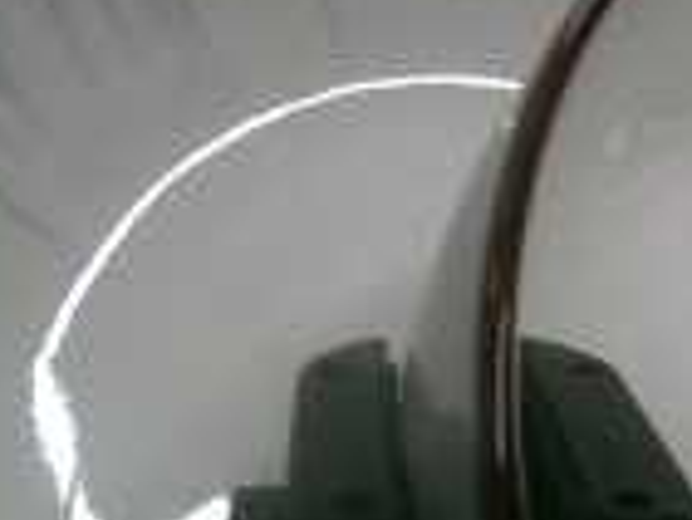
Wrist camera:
Between point column 360, row 409 and point column 674, row 331, how much farther out is the latter? Report lengths in cm. Leave out the unit.
3.4

Is point column 12, row 429 nearer the camera than point column 267, row 56, or is it the reverse?
point column 12, row 429

From the camera, how far is point column 125, row 296? Report lengths in cm. Leave out the unit.
13.0

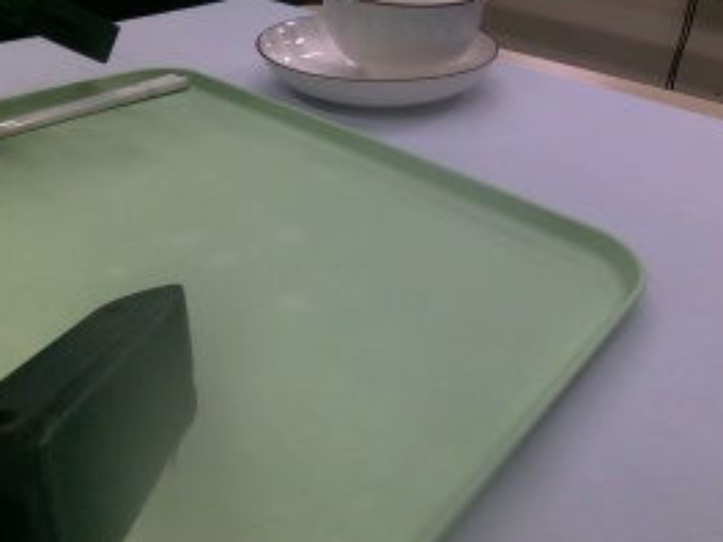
Between point column 543, row 439 and point column 439, row 6, how much farther out is the latter? Report lengths in cm. Leave out the unit.
18.2

Is point column 313, row 425 nearer the camera than point column 705, row 321, or is it the reverse?
point column 313, row 425

From the camera, how far is point column 562, row 45? Report lengths in cm. Leave out the unit.
153.2

